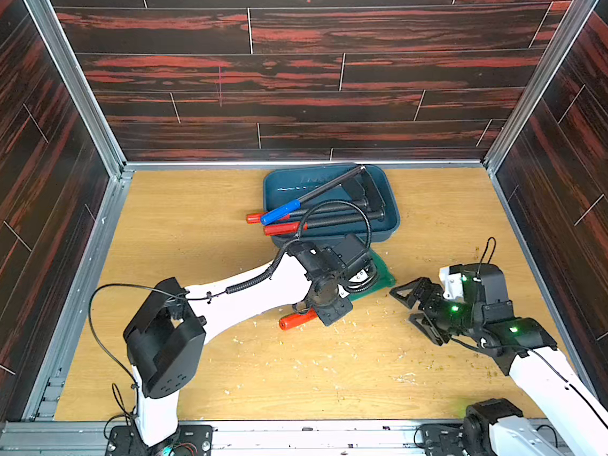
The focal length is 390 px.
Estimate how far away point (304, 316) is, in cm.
76.7
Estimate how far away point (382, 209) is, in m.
1.07
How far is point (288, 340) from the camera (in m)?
0.89
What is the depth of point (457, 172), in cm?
122.3
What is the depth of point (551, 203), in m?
0.98
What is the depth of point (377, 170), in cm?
112.6
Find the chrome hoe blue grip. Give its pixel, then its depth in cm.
(283, 211), 97.8 cm
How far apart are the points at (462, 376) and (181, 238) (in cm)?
75.5
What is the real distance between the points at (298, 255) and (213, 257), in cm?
46.9
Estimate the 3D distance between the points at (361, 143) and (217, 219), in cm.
50.9
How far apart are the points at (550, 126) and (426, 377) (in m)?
0.68
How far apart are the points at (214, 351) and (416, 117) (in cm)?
82.6
